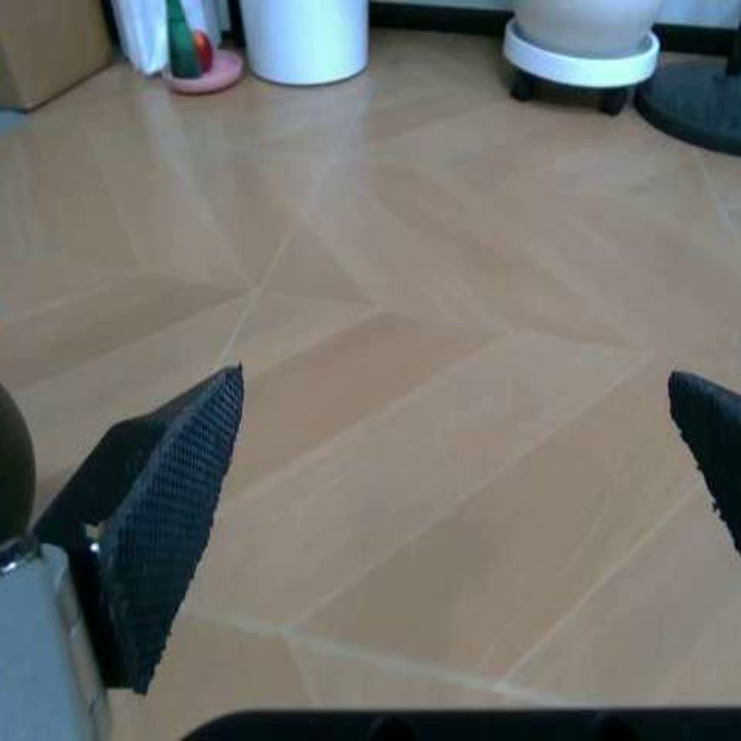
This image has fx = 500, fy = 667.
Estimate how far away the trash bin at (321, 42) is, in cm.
136.3
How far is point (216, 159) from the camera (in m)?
1.072
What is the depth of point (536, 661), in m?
0.450
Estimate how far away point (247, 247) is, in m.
0.861
